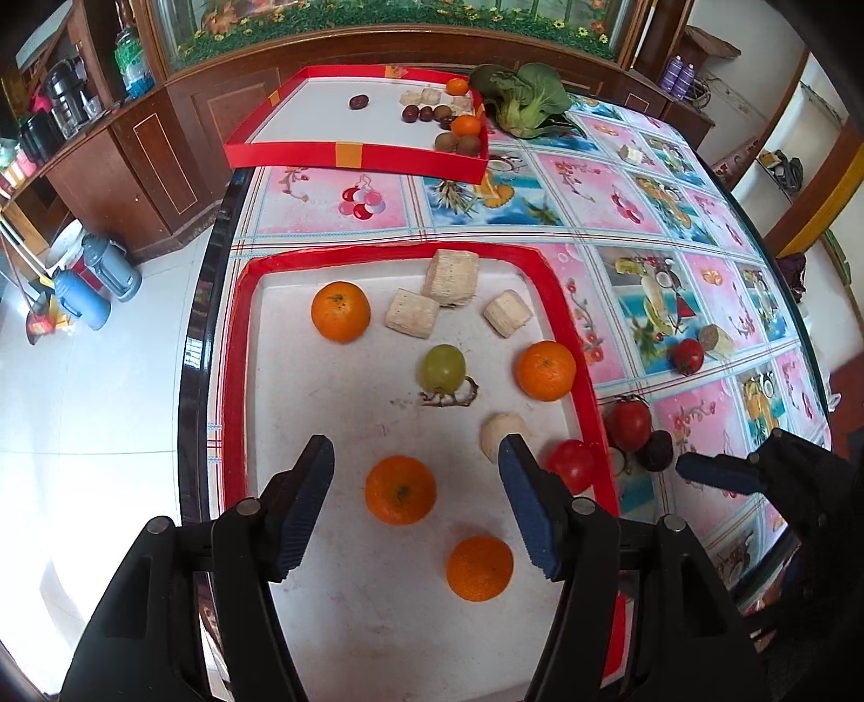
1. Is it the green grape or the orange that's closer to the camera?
the orange
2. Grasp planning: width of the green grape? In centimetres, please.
2.7 cm
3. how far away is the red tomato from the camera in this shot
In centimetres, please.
16.1 cm
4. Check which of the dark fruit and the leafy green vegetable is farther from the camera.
the leafy green vegetable
